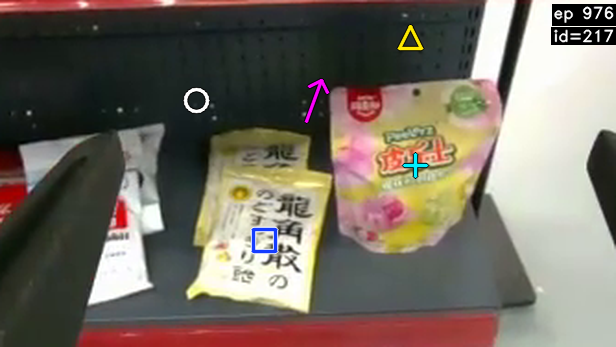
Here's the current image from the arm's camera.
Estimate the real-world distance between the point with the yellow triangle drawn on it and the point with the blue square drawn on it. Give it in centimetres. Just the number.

30.4

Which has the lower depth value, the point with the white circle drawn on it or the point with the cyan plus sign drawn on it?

point with the cyan plus sign drawn on it

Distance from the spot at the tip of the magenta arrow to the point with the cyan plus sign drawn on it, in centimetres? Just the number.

21.9

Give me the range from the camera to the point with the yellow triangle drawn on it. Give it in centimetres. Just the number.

74.3

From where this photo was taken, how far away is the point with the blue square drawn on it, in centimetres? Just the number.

67.0

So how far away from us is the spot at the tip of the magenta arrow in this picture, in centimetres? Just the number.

78.1

